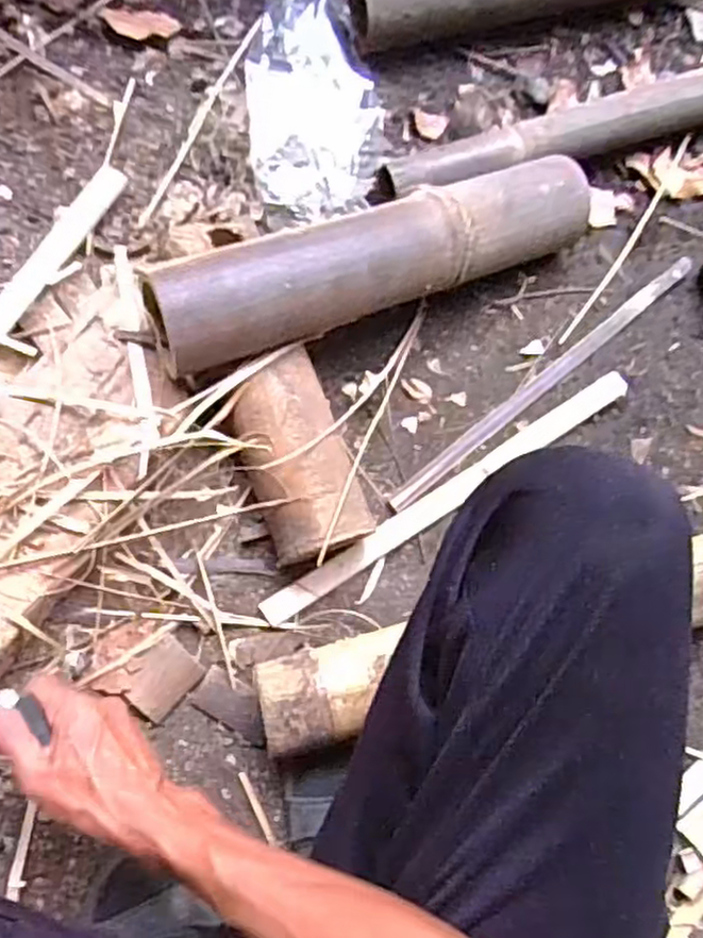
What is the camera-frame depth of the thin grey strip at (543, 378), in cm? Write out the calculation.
Opposite edges: (391, 508), (689, 261)
Real size across the view ~ 36.0 cm
Size in the image = sqrt((689 - 391)**2 + (508 - 261)**2) = 387 px
Focal length ~ 750 px
Distance = focal length * real size / size in the image = 750 * 36.0 / 387 = 69.8 cm
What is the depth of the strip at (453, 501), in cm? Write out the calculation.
Opposite edges: (264, 619), (625, 380)
Real size across the view ~ 38.5 cm
Size in the image = sqrt((625 - 264)**2 + (619 - 380)**2) = 433 px
Distance = focal length * real size / size in the image = 750 * 38.5 / 433 = 66.7 cm
